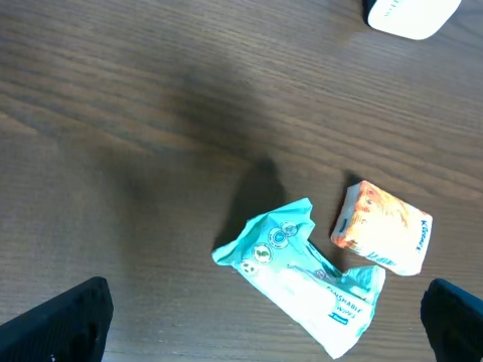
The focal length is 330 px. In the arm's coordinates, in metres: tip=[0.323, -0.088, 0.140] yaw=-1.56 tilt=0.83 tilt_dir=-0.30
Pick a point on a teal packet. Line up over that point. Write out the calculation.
Teal packet: at (326, 297)
Going straight down, the gripper lands at: (194, 292)
Offset right in the picture ≈ 0.079 m
Offset up in the picture ≈ -0.001 m
Picture right, in the arm's axes = (cos(yaw), sin(yaw)) = (cos(-1.56), sin(-1.56)) = (0.011, -1.000)
Picture up, in the arm's axes = (-sin(yaw), cos(yaw)) = (1.000, 0.011)
Move = offset right · picture right + offset up · picture up = 0.079 · (0.011, -1.000) + (-0.001) · (1.000, 0.011) = (0.000, -0.079) m
Target = tip + move = (0.323, -0.088) + (0.000, -0.079) = (0.323, -0.167) m
Length of the move = √(0.000² + (-0.079)²) = 0.079 m
Lined up before the move (within 0.02 m)? 0.079 ≥ 0.02, so no
